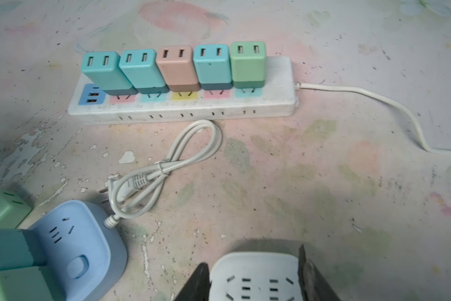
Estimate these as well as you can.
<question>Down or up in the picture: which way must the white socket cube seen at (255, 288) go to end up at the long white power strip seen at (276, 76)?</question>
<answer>up</answer>
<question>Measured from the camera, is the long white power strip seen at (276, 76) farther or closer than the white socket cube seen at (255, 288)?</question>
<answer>farther</answer>
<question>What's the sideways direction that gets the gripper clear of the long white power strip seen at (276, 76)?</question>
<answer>left</answer>
